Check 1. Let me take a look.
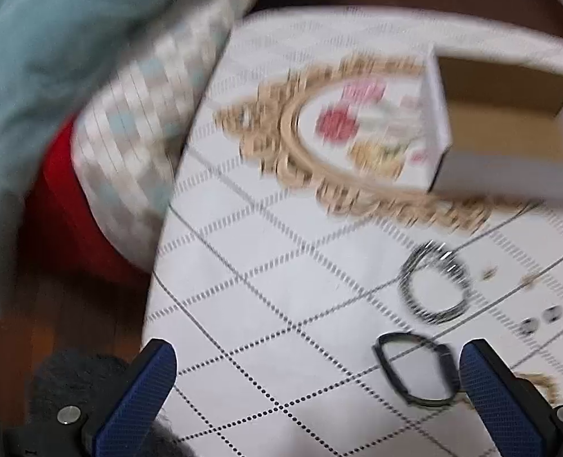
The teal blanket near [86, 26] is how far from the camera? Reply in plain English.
I'd say 300 mm.
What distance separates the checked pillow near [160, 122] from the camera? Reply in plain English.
Roughly 373 mm from the viewpoint.
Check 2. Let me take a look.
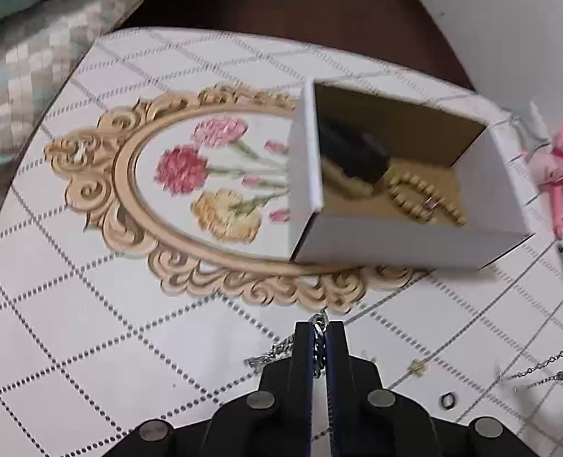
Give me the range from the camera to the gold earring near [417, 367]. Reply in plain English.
It's about 227 mm away.
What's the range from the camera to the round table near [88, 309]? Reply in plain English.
Maybe 206 mm.
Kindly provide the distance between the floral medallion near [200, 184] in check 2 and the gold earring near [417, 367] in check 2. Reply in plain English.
Somewhere around 217 mm.
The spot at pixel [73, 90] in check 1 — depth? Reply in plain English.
Around 328 mm.
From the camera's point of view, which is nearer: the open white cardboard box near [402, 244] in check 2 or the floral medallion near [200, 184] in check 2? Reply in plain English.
The nearer one is the open white cardboard box.
